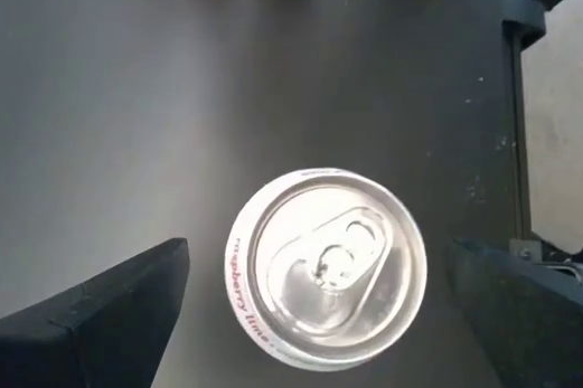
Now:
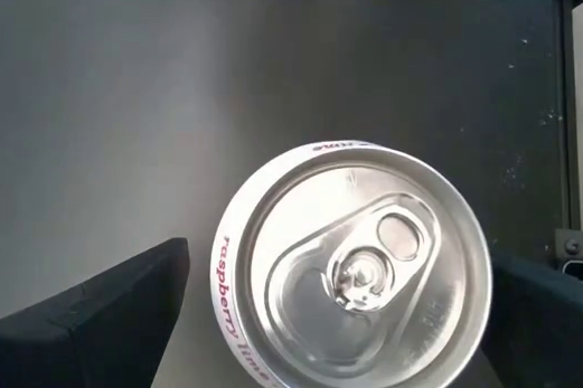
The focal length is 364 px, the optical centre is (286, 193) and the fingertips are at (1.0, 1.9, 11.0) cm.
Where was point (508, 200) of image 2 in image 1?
[471, 213]
